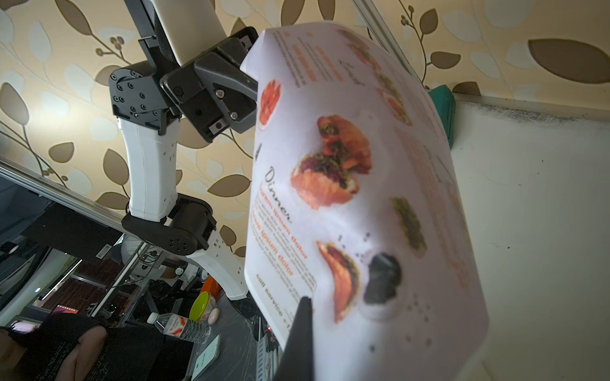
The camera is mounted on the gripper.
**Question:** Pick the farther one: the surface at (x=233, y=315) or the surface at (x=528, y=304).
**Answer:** The surface at (x=233, y=315)

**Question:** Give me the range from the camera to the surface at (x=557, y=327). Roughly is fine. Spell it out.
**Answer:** Twenty-five centimetres

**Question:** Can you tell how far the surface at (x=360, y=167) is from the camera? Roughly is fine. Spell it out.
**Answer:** Eight centimetres

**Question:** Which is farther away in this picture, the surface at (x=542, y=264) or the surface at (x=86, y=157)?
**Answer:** The surface at (x=86, y=157)

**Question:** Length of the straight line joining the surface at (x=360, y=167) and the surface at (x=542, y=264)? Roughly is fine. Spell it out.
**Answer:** Thirty-seven centimetres

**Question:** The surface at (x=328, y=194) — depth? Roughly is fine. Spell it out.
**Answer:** Eight centimetres

